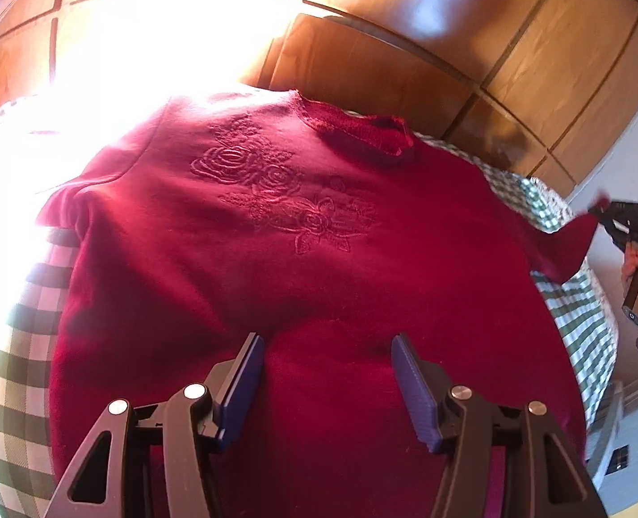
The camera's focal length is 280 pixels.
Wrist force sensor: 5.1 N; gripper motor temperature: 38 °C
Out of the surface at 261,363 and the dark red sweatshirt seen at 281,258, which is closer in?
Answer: surface at 261,363
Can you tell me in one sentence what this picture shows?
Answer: A red sweatshirt with embroidered flowers is spread out on a checkered cloth, with a gripper's two jaws in front of it and another gripper at the right holding the end of a sleeve.
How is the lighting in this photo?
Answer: It is uneven, with a very bright, washed-out glare at the upper left.
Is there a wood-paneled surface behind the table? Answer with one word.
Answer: Yes
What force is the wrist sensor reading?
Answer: 5.1 N
